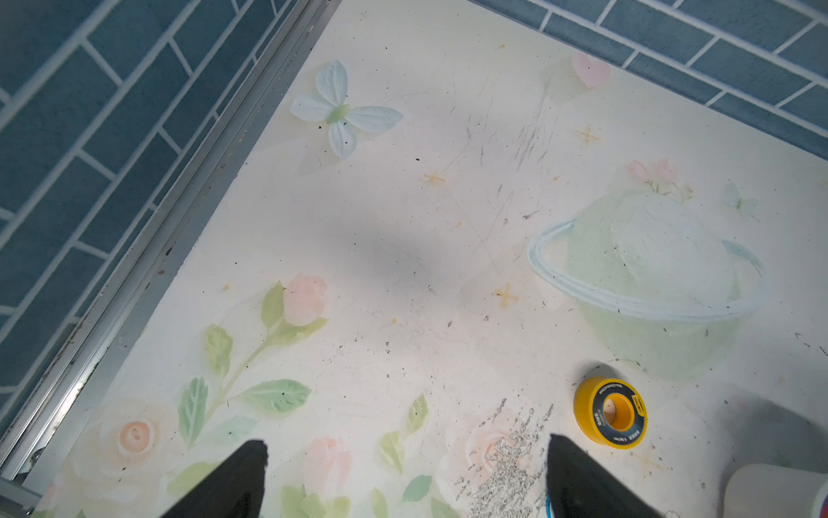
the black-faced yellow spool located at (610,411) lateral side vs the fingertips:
right
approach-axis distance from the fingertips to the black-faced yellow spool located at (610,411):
4.8 inches
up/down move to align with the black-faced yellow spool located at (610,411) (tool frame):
5.2 inches down
